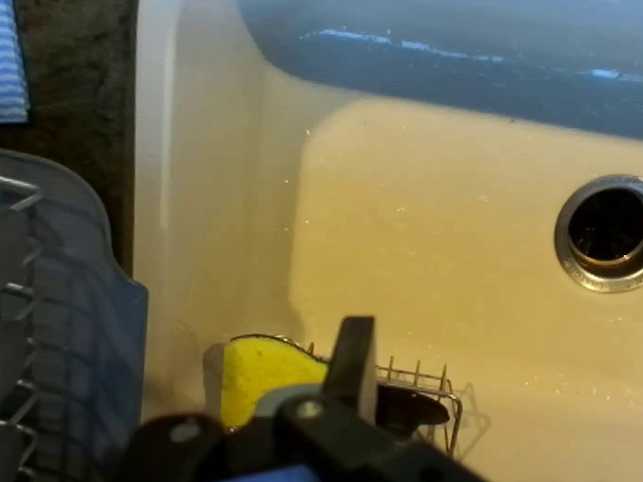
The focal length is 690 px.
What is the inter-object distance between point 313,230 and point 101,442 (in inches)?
10.61

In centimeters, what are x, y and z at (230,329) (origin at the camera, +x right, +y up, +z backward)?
(-8.0, -8.0, -63.4)

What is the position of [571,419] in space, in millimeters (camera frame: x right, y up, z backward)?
(239, -171, -628)

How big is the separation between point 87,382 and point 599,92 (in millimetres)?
461

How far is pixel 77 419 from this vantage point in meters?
0.47

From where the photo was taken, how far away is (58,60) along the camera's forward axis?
44.7 centimetres

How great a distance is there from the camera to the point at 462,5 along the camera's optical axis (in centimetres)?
54.3

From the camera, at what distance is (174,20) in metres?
0.46

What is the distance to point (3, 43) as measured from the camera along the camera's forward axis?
0.44 metres

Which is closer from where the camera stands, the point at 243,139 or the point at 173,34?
the point at 173,34

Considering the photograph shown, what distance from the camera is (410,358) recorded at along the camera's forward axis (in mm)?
674

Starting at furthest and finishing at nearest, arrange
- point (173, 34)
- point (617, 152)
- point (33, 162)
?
1. point (617, 152)
2. point (173, 34)
3. point (33, 162)

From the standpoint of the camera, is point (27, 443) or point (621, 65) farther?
point (621, 65)

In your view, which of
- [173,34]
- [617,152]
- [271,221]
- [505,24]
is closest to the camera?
[173,34]

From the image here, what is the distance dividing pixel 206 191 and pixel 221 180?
26 millimetres

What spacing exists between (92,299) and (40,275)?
0.03 metres

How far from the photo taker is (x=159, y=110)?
18.39 inches

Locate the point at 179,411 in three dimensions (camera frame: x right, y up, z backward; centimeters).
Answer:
(-10.9, -13.4, -56.0)

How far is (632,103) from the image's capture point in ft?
1.89

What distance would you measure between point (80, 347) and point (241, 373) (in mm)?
117

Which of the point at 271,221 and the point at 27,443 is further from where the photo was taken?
the point at 271,221

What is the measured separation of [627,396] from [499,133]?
0.948 ft

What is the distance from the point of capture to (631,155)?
59.1 cm
